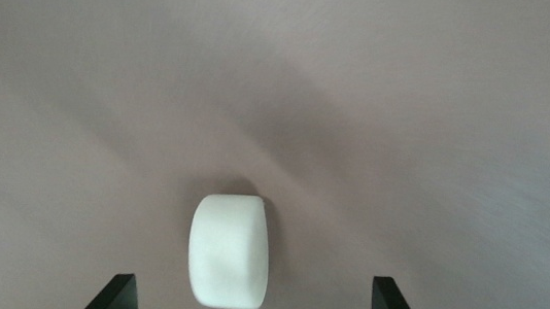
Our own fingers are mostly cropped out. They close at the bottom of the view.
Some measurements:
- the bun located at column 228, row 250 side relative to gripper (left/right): left
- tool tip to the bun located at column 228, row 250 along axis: 3 cm
